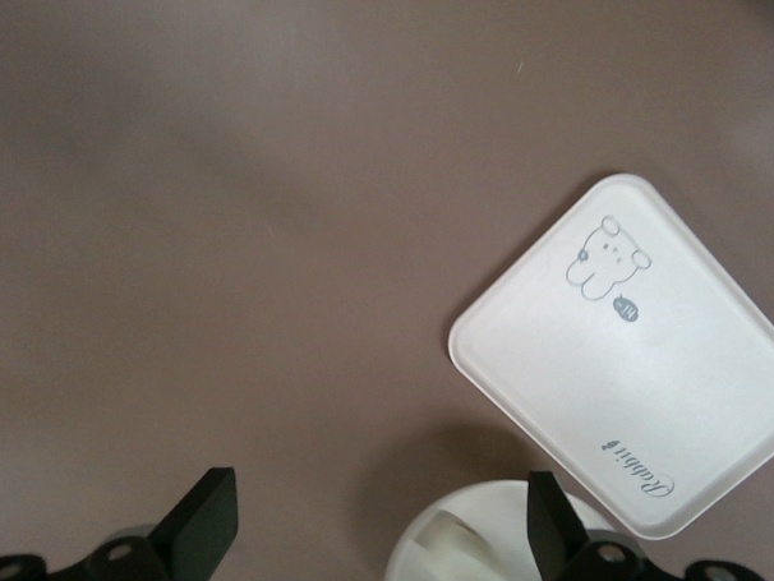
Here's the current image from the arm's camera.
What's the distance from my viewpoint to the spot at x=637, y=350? about 44 cm
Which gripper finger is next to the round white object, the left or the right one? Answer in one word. Right
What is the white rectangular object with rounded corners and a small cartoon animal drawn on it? It looks like a flat white plastic lid or tray with printed decoration.
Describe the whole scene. A plain brownish surface fills most of the view, with a white rounded rectangular item bearing printed drawings on the right. A round white object is partly visible at the bottom edge. Two dark gripper fingers reach in from the bottom, one on the left and one on the right.
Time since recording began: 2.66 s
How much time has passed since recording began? 2.66 seconds have passed since recording began.
